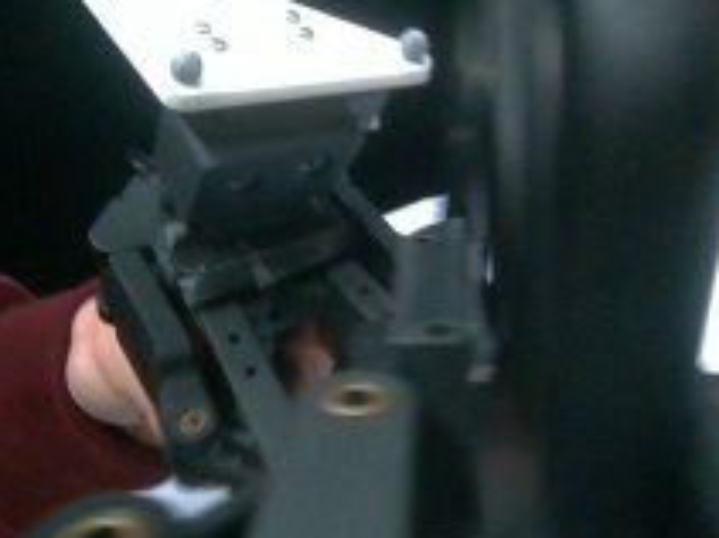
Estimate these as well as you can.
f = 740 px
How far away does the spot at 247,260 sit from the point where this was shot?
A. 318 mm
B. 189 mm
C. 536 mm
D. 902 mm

B

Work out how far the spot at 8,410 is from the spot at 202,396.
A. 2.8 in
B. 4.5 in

B

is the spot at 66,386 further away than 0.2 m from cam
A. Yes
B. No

A

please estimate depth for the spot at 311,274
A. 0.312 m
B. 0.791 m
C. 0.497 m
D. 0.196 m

D

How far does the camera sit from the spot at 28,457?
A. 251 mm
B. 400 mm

A

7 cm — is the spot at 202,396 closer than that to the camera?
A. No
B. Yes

A

